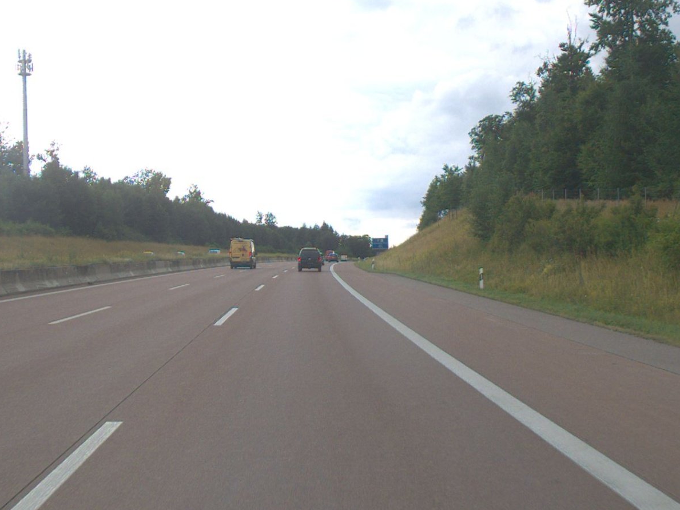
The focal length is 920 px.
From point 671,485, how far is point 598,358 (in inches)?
303

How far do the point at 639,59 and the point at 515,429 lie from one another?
232 feet

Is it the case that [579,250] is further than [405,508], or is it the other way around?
[579,250]

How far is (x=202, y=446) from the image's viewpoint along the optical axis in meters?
7.25

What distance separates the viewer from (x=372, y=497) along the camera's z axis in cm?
583

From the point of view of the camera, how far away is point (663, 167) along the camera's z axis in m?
59.9

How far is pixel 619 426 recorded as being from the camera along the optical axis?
8349 millimetres

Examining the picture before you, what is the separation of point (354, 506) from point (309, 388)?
4.69 meters

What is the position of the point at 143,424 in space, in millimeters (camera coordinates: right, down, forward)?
(-1742, 1431, 8113)

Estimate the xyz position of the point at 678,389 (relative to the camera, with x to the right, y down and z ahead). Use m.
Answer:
(3.86, 1.47, 10.72)

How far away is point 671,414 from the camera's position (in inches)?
356

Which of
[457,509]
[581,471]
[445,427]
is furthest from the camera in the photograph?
[445,427]

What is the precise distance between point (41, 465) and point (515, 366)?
25.0 ft

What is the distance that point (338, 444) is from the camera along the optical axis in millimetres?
7512

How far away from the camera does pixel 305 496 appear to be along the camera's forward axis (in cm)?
587

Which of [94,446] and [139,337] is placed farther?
[139,337]

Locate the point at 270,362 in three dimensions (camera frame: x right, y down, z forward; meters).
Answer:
(-0.96, 1.42, 12.76)

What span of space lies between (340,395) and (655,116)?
190 feet

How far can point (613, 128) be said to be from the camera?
70.4m

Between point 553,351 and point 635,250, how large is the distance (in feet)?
65.9

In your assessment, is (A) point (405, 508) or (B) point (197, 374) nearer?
(A) point (405, 508)

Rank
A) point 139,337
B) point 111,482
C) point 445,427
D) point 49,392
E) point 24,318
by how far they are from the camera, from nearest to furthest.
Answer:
point 111,482 → point 445,427 → point 49,392 → point 139,337 → point 24,318

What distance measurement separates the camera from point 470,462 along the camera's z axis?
6.87m
